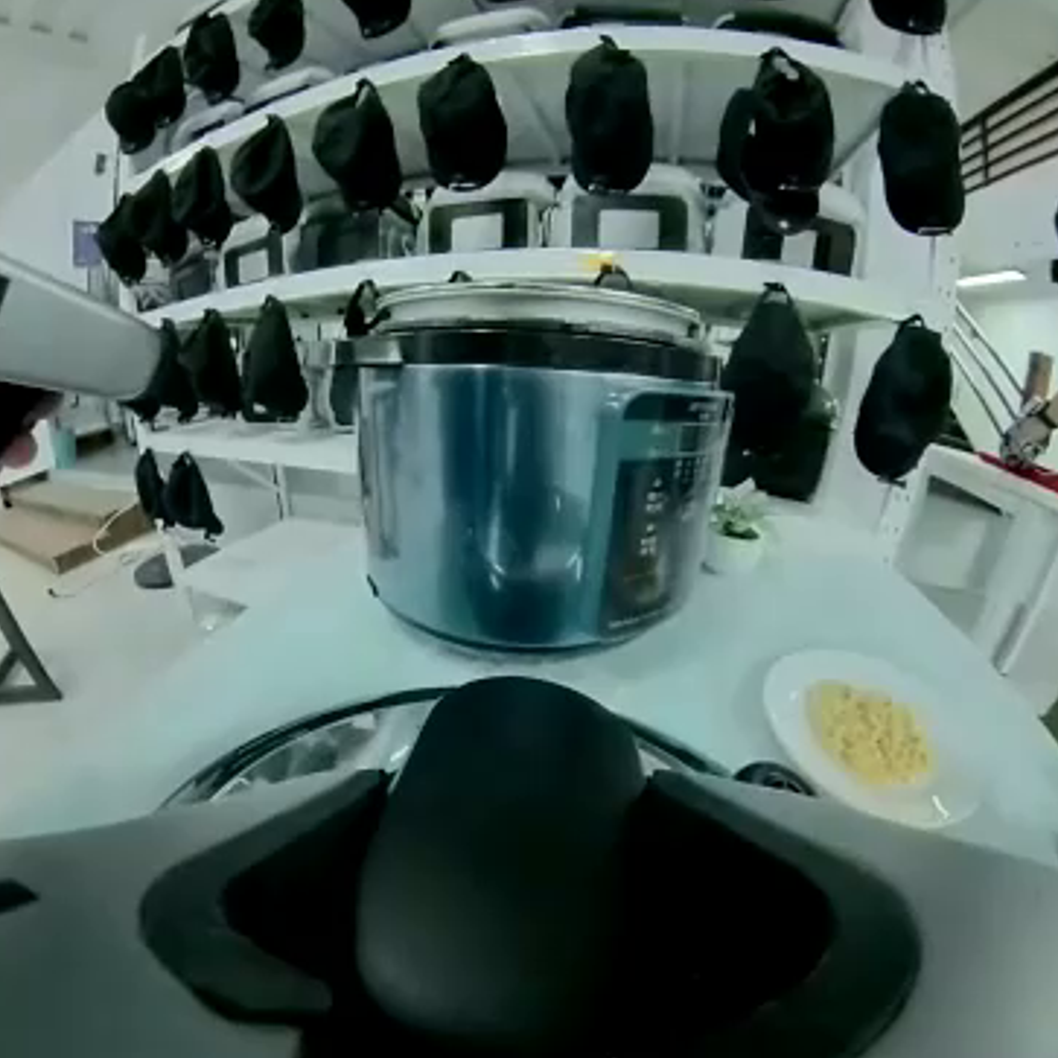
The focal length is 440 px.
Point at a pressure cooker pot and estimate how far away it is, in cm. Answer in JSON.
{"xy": [540, 435], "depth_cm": 19.7}
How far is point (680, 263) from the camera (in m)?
0.599
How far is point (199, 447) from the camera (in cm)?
106.6
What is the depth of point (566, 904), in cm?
7.4
